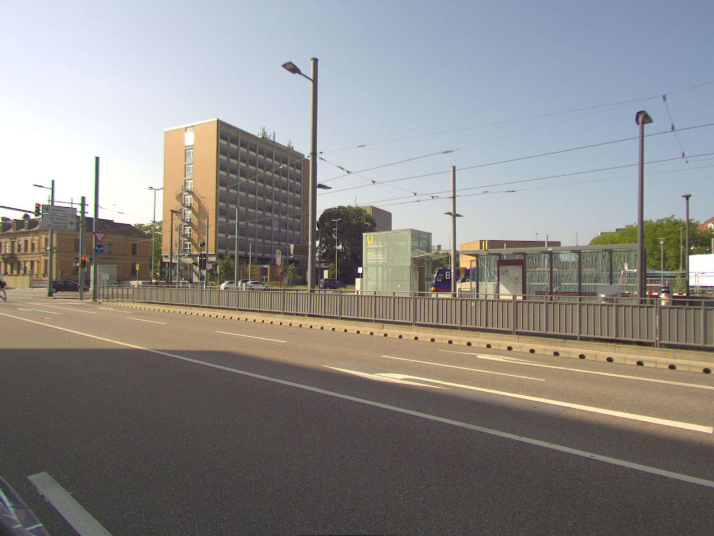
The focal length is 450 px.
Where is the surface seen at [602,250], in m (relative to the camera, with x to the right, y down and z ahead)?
(10.50, -0.73, 19.20)

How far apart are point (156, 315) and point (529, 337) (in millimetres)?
15925

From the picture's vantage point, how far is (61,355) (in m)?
8.17

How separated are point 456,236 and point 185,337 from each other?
53.4 ft

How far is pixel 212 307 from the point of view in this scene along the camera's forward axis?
1912 centimetres

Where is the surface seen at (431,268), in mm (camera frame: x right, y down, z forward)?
(4686, 10, 28040)

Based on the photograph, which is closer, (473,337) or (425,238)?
(473,337)

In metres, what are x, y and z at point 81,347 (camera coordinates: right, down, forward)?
(-5.74, 1.61, 9.20)

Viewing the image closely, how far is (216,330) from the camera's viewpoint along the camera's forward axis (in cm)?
1329

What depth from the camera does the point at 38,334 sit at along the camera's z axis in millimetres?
11154

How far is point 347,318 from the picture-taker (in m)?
14.0

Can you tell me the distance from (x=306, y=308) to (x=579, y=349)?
28.7 feet

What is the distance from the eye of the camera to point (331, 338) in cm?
1182

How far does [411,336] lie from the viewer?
1188 cm

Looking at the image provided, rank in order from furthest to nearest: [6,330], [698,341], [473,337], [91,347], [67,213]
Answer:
1. [67,213]
2. [6,330]
3. [473,337]
4. [91,347]
5. [698,341]

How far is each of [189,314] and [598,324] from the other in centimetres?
1580

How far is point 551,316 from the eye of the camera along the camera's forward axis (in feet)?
33.2

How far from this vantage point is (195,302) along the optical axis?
791 inches

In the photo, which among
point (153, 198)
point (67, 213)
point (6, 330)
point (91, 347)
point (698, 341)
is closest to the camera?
point (698, 341)

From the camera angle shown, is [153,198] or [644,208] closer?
[644,208]

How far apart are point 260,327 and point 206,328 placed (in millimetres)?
1686

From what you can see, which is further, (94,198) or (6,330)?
(94,198)

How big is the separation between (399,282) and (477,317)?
15.0m
